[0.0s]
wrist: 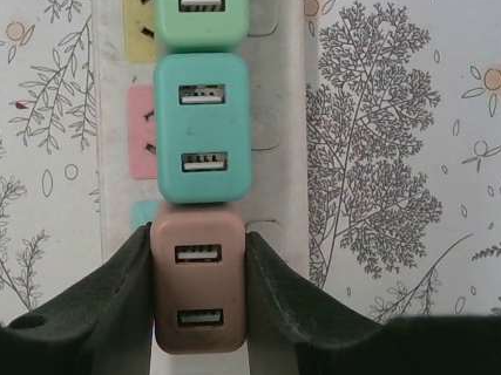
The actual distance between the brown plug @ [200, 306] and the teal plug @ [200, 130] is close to 5 centimetres.
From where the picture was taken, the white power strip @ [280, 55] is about 17 centimetres away.
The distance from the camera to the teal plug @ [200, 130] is 12 centimetres.
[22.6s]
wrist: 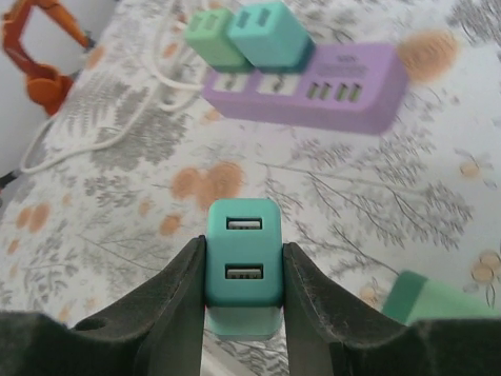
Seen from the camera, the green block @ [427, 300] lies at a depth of 18 centimetres.
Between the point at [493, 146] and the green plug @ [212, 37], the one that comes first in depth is the point at [493, 146].
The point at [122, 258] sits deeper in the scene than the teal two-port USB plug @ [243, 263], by 24 centimetres.
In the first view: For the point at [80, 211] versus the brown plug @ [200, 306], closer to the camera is the brown plug @ [200, 306].
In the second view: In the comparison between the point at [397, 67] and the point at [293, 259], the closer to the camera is the point at [293, 259].
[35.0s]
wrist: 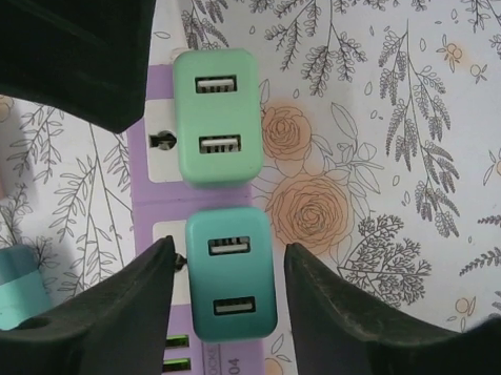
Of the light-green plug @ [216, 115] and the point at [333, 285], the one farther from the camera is the light-green plug @ [216, 115].
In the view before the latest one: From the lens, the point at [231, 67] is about 32 centimetres away.
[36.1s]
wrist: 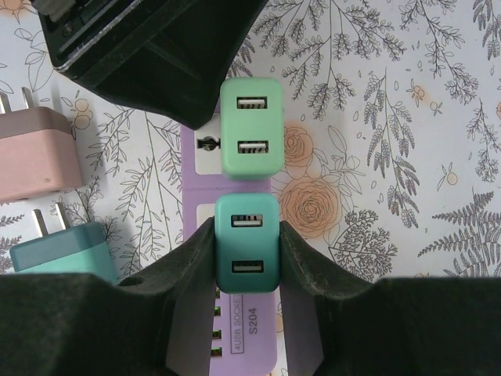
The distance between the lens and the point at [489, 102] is 22 centimetres.
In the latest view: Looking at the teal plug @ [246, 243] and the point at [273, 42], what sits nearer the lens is the teal plug @ [246, 243].
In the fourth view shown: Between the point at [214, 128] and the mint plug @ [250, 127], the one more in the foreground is the mint plug @ [250, 127].
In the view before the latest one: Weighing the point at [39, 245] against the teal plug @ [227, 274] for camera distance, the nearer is the teal plug @ [227, 274].
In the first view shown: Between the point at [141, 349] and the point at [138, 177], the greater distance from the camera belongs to the point at [138, 177].
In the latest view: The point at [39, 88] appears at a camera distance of 19 centimetres.
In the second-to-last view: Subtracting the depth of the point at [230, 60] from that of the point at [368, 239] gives 8 centimetres.
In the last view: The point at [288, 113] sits 20 centimetres from the camera.
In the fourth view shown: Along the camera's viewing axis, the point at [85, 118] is 19 centimetres out.
